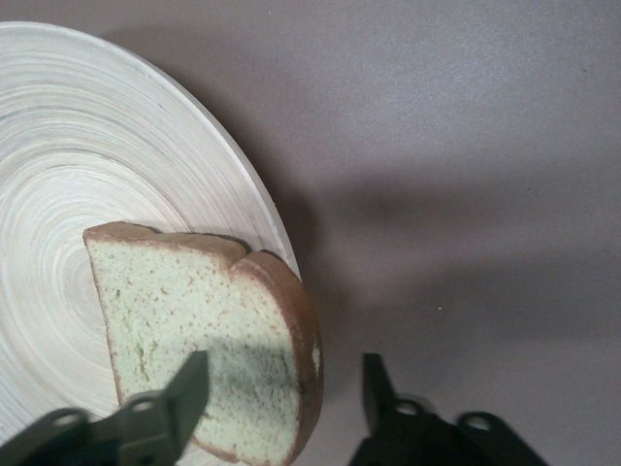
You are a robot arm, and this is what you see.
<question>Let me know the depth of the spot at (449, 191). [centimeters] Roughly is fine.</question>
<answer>approx. 17 centimeters</answer>
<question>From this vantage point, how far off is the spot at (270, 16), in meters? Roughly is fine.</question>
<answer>approx. 0.18 meters</answer>
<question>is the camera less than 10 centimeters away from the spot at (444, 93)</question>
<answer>nope</answer>
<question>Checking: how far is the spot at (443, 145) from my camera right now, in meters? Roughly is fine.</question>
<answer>approx. 0.17 meters</answer>
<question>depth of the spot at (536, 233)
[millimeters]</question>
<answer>approx. 169 millimeters</answer>
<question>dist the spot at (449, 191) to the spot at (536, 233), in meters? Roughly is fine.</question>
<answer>approx. 0.04 meters</answer>
